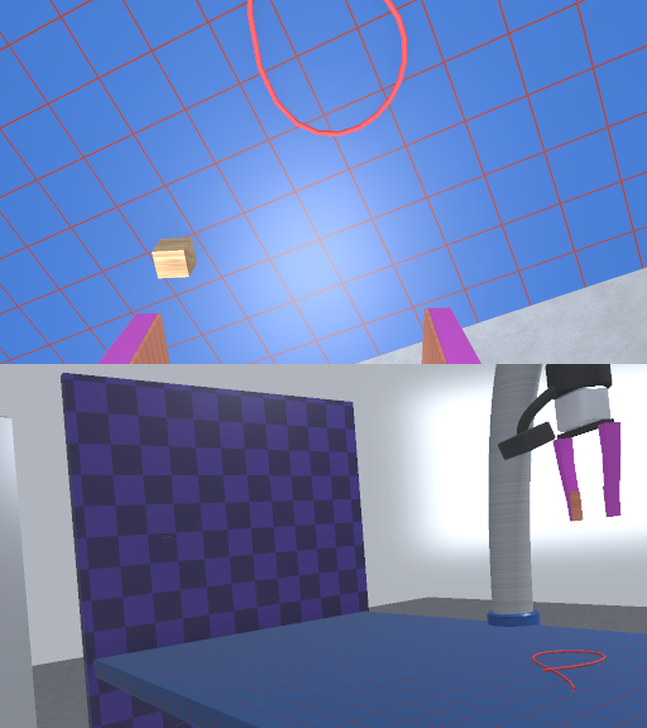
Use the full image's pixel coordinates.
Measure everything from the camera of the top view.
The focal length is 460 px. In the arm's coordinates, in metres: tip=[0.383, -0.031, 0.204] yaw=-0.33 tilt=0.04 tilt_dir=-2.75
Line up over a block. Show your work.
Block: at (174, 258)
Going straight down, the gripper lands at: (321, 139)
Offset right in the image: about -0.093 m
Offset up in the image: about -0.070 m
Image right, in the arm's axes = (cos(yaw), sin(yaw)) = (cos(-0.33), sin(-0.33)) = (0.946, -0.324)
Image up, in the arm's axes = (-sin(yaw), cos(yaw)) = (0.324, 0.946)
Move = offset right * image right + offset up * image up = -0.093 * (0.946, -0.324) + (-0.070) * (0.324, 0.946) = (-0.111, -0.036) m
New position = tip + move = (0.383, -0.031) + (-0.111, -0.036) = (0.272, -0.067) m
Distance to move = sqrt((-0.111)^2 + (-0.036)^2) = 0.117 m
Lined up before moving (within 0.02 m)? 0.117 >= 0.02, so no
